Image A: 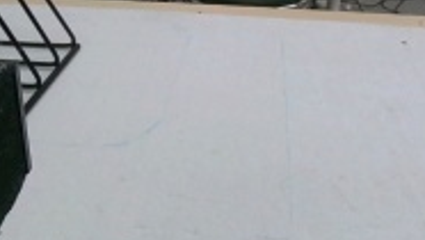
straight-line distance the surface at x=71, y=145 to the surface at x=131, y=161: 3.6 cm.
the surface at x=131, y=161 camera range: 25.6 cm.
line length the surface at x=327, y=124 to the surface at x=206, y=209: 9.8 cm.
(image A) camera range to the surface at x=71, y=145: 26.6 cm.
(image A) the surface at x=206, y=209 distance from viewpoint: 23.0 cm.
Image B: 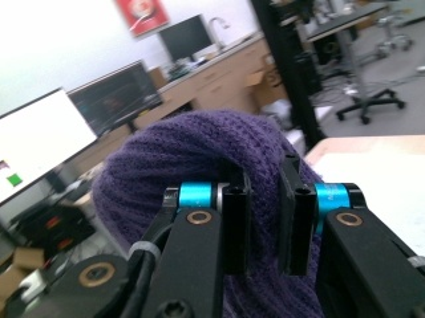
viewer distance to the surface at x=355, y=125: 219.8 cm.
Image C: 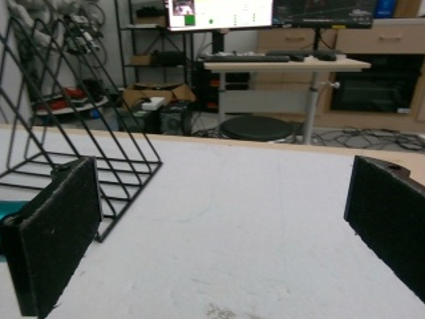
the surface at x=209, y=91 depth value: 288.6 cm.
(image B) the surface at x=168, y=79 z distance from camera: 291.5 cm.
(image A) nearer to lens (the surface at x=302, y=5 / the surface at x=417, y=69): The surface at x=417, y=69.
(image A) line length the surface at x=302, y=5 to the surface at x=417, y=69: 83.7 cm.
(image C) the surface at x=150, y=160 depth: 39.6 cm.
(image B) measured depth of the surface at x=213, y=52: 348.8 cm.
